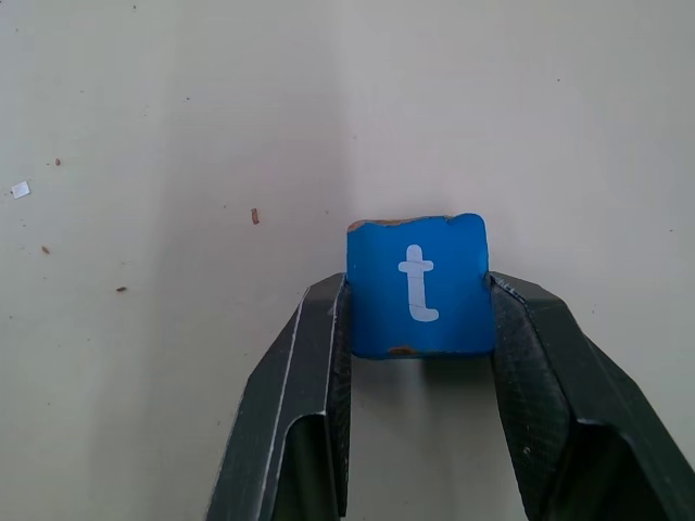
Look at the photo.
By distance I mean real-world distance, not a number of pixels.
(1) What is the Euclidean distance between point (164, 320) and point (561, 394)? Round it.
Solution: The Euclidean distance from point (164, 320) to point (561, 394) measures 4 inches.
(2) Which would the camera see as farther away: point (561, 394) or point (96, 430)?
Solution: Seen from the camera, of point (561, 394) and point (96, 430) the further one is point (96, 430).
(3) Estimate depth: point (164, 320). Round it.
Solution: In camera coordinates, point (164, 320) has a depth of 4 inches.
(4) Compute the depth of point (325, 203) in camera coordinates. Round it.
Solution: Seen from the camera, point (325, 203) lies at a depth of 5 inches.
